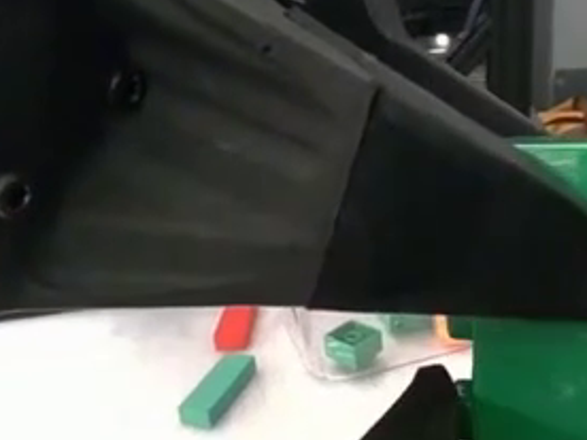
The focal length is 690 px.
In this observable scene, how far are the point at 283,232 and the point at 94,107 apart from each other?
25 millimetres

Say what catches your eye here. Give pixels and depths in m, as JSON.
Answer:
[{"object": "green block", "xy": [547, 375], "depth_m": 0.086}]

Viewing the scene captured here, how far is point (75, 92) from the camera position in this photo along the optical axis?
85 millimetres

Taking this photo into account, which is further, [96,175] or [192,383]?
[192,383]

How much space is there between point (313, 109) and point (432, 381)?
4.2 centimetres

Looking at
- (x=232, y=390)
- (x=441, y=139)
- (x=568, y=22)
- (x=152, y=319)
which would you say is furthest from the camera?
(x=568, y=22)

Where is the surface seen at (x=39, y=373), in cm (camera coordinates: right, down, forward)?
(-19.7, 12.4, 59.1)

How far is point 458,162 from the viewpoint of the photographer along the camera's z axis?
8.1cm

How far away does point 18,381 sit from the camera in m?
0.581

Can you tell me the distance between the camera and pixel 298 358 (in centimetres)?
55.8

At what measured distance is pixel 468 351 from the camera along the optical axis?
0.531 meters

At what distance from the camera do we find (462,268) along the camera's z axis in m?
0.084

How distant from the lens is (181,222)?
0.292ft

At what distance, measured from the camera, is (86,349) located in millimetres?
614

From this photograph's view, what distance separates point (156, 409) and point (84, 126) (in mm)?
464

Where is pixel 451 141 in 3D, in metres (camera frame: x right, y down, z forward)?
(0.019, -0.009, 0.081)

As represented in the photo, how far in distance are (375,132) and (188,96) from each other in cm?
2.2

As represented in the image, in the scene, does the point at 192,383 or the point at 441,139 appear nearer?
the point at 441,139
